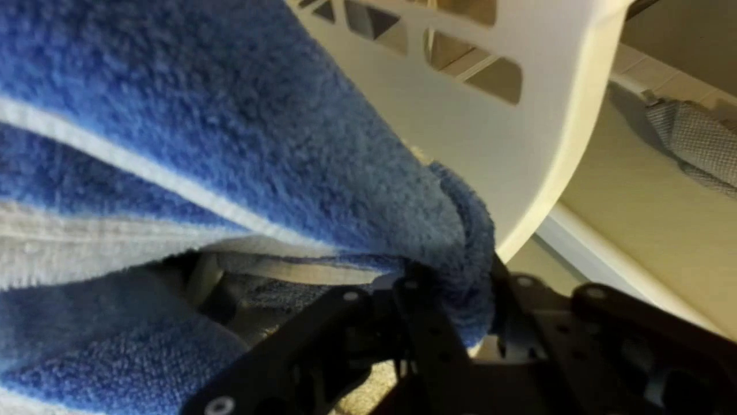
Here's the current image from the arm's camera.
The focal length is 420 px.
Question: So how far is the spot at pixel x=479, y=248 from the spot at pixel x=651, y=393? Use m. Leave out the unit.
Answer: 0.060

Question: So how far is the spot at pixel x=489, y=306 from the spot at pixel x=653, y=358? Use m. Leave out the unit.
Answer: 0.046

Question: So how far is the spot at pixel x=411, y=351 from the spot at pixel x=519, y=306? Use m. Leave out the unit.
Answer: 0.040

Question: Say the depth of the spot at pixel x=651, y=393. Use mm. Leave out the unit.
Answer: 106

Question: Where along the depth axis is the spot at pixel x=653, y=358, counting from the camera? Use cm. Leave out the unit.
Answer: 10.4

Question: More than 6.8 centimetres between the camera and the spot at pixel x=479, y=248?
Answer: yes

